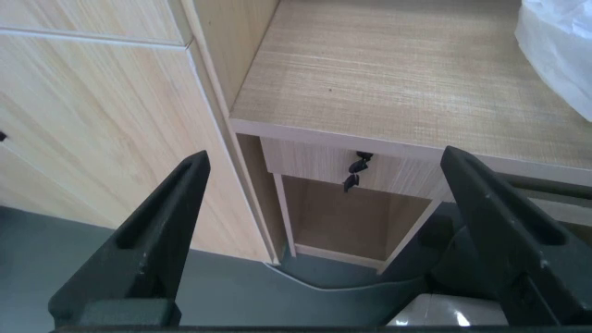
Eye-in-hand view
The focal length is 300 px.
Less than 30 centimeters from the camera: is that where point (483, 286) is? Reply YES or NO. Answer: NO
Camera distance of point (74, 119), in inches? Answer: 14.8 inches
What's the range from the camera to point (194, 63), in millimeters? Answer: 265 millimeters
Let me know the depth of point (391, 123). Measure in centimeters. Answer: 32.0 centimeters
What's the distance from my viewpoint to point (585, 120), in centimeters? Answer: 31.4 centimeters
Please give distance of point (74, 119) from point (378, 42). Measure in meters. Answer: 0.402 meters
